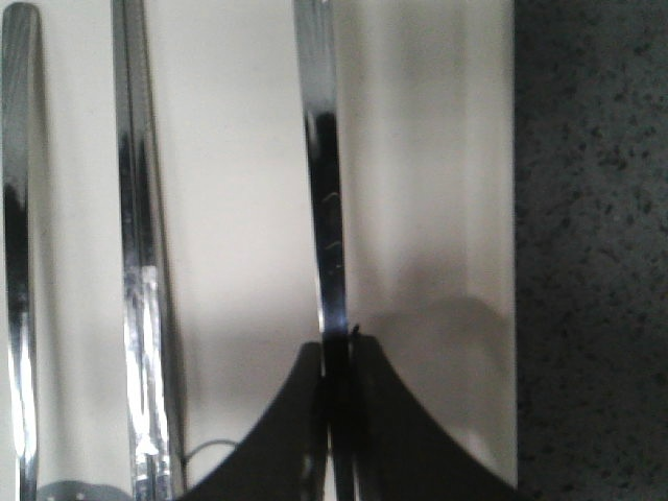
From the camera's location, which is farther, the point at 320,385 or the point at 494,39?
the point at 494,39

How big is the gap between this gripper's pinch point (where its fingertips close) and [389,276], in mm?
30

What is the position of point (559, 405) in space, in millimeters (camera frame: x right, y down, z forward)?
(58, 42, 130)

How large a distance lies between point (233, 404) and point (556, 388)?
8.3 cm

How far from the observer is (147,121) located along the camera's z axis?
0.447ft

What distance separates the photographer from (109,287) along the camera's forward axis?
0.457 ft

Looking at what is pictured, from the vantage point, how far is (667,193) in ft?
0.42

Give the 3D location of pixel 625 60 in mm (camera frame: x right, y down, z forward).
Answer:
(73, -44, 128)

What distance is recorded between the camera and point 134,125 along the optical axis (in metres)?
0.14

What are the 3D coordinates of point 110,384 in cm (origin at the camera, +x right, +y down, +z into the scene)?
(-6.0, 3.9, 14.0)

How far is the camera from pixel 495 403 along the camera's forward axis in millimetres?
130

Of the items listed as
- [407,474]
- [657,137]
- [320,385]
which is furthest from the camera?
[657,137]

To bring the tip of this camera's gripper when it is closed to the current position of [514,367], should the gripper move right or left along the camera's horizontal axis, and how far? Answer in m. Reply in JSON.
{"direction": "right", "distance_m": 0.043}

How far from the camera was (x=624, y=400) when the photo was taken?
129 millimetres

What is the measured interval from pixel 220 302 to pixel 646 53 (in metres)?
0.12

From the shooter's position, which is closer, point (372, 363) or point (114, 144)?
point (372, 363)

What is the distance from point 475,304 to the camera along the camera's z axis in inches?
5.11

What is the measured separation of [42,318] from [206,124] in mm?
69

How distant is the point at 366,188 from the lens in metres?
0.13

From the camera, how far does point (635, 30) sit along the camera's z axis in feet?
0.42

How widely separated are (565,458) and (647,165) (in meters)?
0.08

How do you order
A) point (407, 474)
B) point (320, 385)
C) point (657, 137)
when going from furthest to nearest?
point (657, 137) → point (320, 385) → point (407, 474)

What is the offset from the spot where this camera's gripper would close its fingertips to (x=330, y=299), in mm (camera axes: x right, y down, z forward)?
(-3, -18, 5)

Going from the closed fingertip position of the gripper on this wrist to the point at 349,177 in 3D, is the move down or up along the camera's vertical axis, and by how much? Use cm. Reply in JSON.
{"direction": "up", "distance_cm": 4.8}

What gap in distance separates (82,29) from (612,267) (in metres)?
0.15

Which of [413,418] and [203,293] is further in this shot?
[203,293]
